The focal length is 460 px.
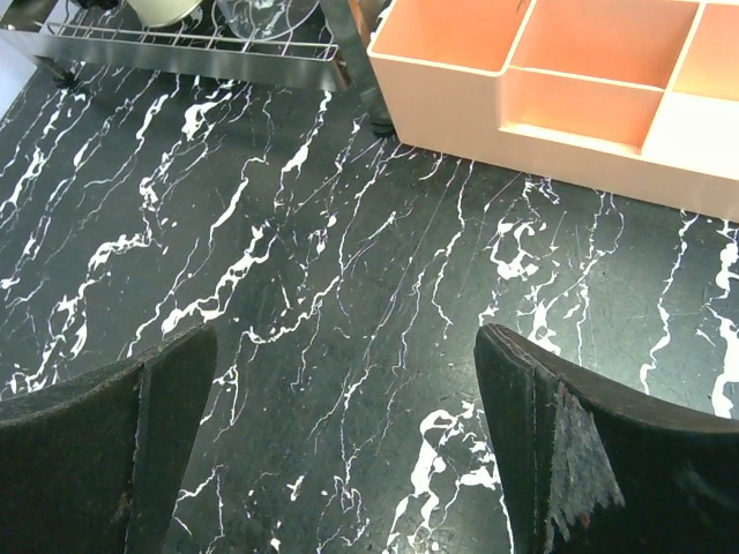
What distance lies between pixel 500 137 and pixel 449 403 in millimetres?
170

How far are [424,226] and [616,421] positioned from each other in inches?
10.09

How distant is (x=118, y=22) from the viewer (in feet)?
1.642

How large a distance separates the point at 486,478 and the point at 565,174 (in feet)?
0.639

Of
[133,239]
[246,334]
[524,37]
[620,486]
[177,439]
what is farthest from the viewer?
[133,239]

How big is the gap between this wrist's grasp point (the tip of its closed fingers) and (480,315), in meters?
0.160

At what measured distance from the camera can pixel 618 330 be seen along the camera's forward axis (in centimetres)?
26.4

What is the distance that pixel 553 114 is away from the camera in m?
0.290

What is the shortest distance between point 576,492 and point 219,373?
285 mm

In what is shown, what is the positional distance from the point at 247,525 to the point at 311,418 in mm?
77

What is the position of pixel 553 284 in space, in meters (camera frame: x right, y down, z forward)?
(0.114, 0.002, 0.282)

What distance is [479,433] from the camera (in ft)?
0.874

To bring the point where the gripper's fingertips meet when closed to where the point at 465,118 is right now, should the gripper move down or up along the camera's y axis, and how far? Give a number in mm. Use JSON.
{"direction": "up", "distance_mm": 119}

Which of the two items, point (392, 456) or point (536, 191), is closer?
point (392, 456)

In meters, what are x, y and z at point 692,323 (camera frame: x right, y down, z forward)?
(0.182, 0.024, 0.255)

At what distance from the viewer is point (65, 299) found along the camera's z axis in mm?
390

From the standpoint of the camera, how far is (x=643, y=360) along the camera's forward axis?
0.255 m

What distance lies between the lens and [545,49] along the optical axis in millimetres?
282

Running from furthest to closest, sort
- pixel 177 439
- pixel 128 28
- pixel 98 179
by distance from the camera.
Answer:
pixel 128 28, pixel 98 179, pixel 177 439

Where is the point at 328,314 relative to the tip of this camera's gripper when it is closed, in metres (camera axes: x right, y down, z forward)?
(-0.021, 0.006, 0.168)

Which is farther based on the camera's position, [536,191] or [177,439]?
[536,191]

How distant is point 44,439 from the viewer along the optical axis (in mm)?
67

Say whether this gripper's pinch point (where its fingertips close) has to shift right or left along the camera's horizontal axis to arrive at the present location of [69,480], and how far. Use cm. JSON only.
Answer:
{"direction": "left", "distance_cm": 4.1}

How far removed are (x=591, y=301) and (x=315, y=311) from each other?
17.9 centimetres

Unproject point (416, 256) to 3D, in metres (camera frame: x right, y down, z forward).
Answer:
(0.032, -0.017, 0.314)

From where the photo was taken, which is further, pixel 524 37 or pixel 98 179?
pixel 98 179

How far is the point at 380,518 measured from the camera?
10.47 inches
